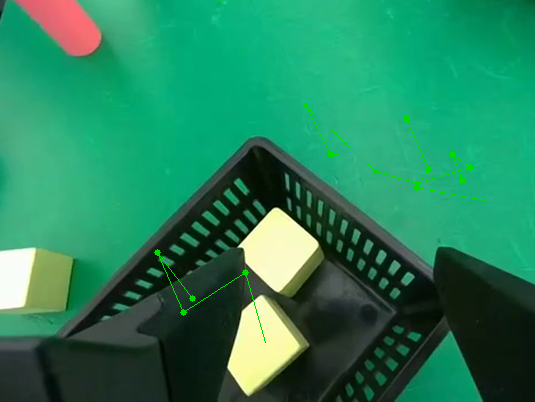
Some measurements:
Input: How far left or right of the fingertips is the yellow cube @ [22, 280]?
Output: Best guess: 15.9 centimetres left.
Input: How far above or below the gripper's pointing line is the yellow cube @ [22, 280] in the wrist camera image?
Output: A correction of 5.2 centimetres down.
